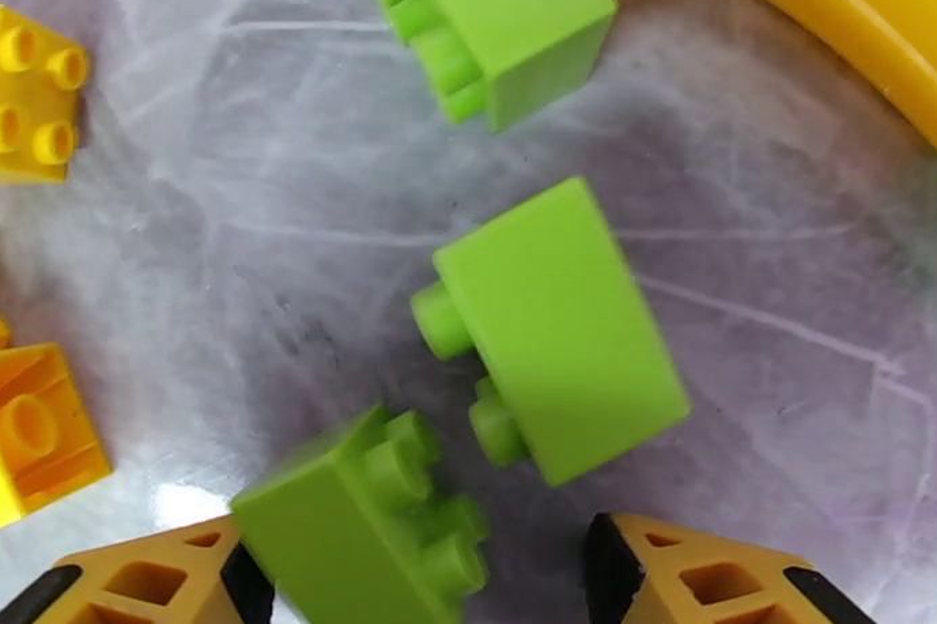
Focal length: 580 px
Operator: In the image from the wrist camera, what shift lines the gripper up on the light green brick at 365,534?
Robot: Left 0.010 m, up 0.024 m
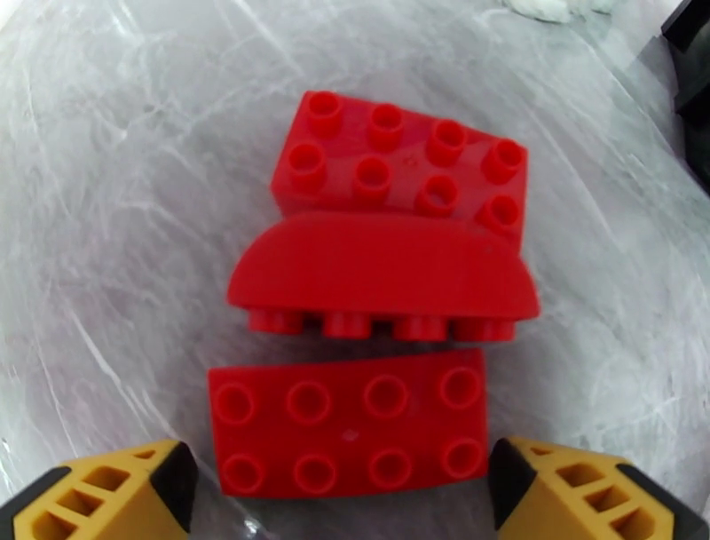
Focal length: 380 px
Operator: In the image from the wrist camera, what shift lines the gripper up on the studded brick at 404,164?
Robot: Right 0.012 m, up 0.069 m
